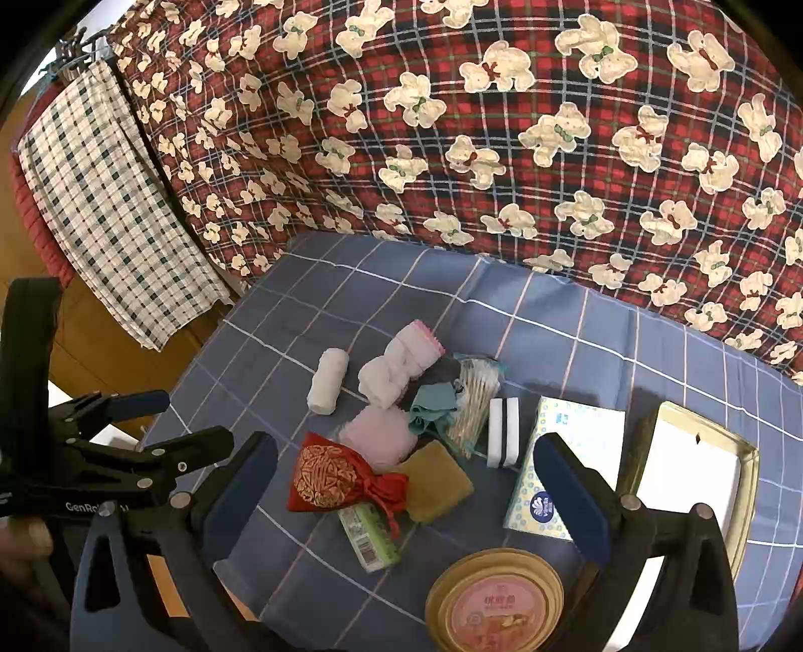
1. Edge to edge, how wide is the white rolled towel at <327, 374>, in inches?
roughly 1.5 in
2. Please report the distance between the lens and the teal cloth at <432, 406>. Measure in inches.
roughly 11.4 in
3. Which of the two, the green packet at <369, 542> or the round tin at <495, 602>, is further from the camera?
the green packet
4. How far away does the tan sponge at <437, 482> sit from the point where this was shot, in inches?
roughly 10.1 in
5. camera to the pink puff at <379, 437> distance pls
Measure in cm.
roughly 30.2 cm
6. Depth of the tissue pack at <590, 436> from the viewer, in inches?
roughly 9.2 in
